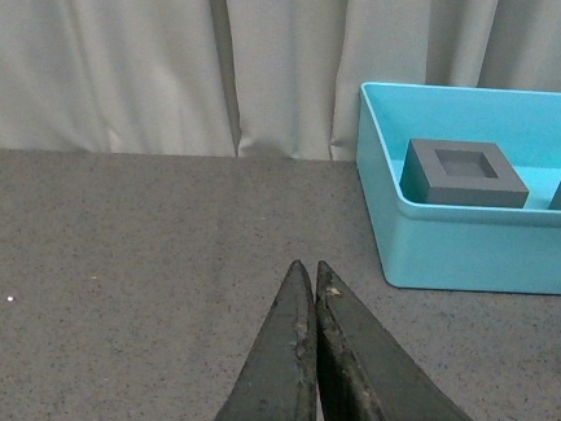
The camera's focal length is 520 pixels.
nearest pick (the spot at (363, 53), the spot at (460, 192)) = The spot at (460, 192)
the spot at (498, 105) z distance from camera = 62 cm
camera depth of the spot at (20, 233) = 51 cm
